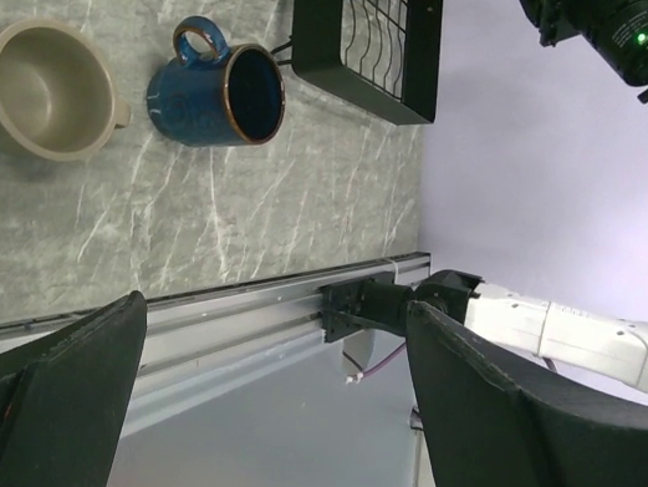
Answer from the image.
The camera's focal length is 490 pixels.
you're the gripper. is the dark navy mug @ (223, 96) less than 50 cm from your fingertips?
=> Yes.
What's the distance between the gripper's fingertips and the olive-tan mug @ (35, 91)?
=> Roughly 21 cm.
